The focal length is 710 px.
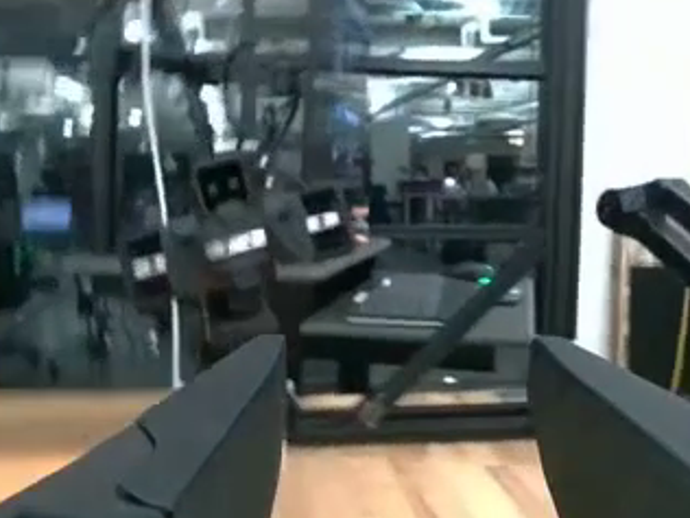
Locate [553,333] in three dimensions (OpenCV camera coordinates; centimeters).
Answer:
(23.2, 8.3, 79.1)

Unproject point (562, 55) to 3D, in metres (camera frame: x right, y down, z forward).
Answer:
(0.232, -0.218, 0.752)

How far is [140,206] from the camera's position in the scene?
127.8cm

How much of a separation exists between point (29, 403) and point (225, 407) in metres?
0.739

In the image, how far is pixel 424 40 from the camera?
2594 millimetres

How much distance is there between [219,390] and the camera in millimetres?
84

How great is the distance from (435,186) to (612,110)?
2.287 feet

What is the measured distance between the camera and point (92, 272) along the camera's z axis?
1.251m

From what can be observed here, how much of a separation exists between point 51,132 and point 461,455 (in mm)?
2447

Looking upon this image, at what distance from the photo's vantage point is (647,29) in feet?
8.190

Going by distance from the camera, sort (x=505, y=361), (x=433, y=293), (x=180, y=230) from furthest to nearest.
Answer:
(x=433, y=293), (x=505, y=361), (x=180, y=230)

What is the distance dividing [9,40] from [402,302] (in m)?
2.223

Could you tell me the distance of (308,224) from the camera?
0.593 meters

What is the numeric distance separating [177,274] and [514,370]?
2.096ft

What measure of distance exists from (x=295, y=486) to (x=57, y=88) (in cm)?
245.5

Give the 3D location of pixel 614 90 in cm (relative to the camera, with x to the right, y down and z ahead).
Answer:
(97.8, -61.1, 255.5)

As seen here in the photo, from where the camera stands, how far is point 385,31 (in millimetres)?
2587

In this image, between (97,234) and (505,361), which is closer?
(505,361)

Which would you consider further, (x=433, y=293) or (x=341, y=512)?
(x=433, y=293)

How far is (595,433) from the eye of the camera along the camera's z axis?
84 millimetres

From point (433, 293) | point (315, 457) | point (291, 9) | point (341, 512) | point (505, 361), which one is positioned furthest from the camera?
point (291, 9)

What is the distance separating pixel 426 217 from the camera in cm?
269.5

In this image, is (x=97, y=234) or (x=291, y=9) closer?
(x=97, y=234)
